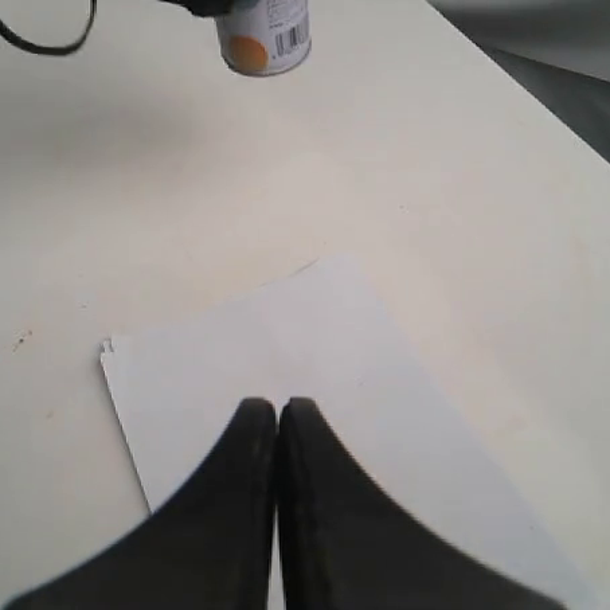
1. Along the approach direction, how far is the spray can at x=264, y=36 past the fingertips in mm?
399 mm.
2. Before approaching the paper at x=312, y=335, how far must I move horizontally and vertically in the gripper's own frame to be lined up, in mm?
Right: 38 mm, down: 138 mm.
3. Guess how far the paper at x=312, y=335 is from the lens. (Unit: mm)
524 mm.
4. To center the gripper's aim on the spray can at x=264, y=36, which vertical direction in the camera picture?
Up.
